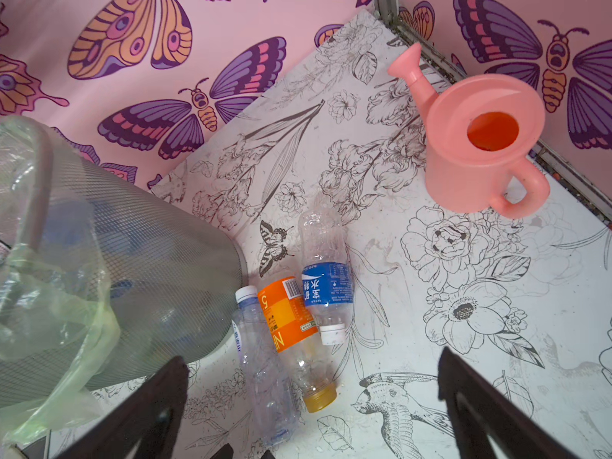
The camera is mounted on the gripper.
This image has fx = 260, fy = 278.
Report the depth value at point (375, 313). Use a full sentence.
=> The estimated depth of point (375, 313) from the camera is 343 millimeters.
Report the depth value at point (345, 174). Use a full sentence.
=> The estimated depth of point (345, 174) from the camera is 415 millimeters.
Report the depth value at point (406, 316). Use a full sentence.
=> The estimated depth of point (406, 316) from the camera is 327 millimeters.
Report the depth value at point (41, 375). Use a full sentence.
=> The estimated depth of point (41, 375) from the camera is 195 millimeters.
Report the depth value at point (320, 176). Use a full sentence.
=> The estimated depth of point (320, 176) from the camera is 434 millimeters.
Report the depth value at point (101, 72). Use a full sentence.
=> The estimated depth of point (101, 72) from the camera is 420 millimeters.
